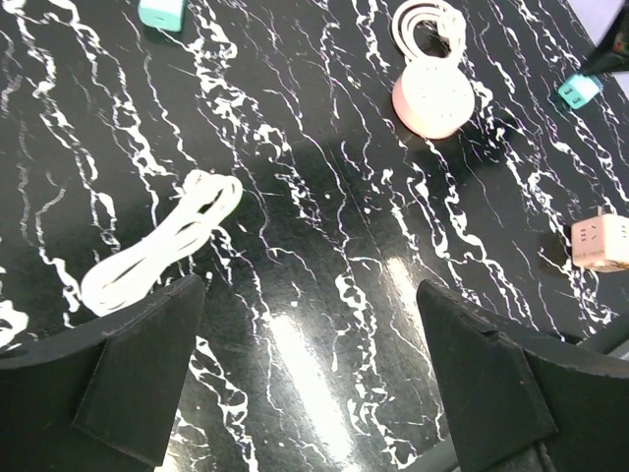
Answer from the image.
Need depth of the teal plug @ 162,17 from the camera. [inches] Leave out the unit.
16.5
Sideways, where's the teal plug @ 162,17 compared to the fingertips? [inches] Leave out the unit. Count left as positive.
6.7
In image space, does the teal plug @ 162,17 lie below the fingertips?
no
